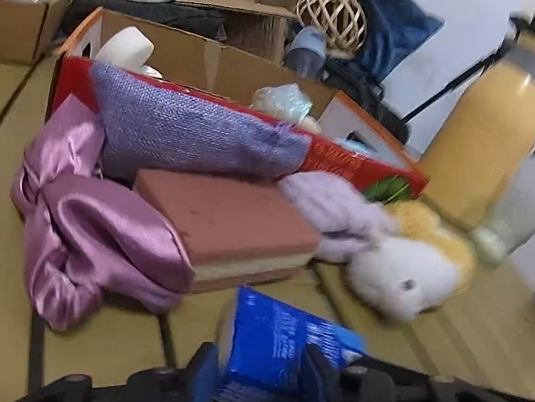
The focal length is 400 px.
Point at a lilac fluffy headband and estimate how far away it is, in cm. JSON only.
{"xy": [333, 213], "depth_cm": 26.7}
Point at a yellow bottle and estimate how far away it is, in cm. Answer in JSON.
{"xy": [494, 127], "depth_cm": 47.3}
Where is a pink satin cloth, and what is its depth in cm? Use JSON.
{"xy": [86, 229], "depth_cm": 14.8}
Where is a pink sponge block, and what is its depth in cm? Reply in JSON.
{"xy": [231, 229], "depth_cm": 21.2}
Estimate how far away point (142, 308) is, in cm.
18.6
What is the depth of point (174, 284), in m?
0.17
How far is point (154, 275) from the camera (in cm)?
16.0
